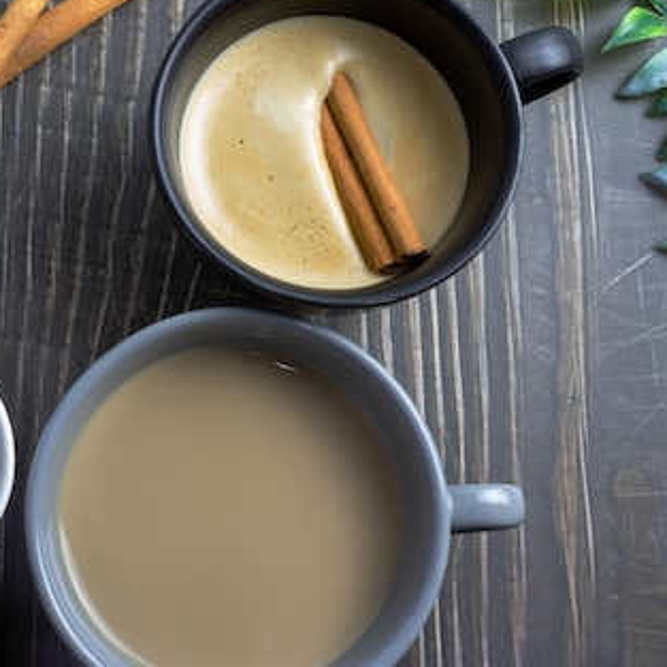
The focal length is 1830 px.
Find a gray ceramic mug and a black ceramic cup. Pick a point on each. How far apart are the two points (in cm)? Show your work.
Gray ceramic mug: at (414, 489), depth ~ 48.7 cm
Black ceramic cup: at (418, 26), depth ~ 50.2 cm
Difference across the image ~ 12.5 cm
Depth difference = 50.2 - 48.7 = 1.5 cm
Total distance = sqrt(difference across the image**2 + depth difference**2) = sqrt(12.5**2 + 1.5**2) = 12.6 cm
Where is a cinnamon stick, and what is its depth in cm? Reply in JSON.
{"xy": [67, 22], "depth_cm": 52.7}
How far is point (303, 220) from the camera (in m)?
0.507
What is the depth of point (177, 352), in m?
0.496
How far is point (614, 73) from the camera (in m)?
0.538
